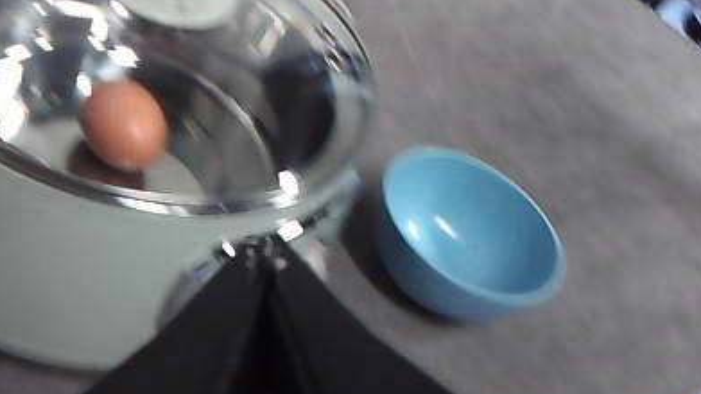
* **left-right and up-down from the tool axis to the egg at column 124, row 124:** 0.072 metres to the left, 0.087 metres down.
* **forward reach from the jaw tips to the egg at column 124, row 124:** 0.275 metres.
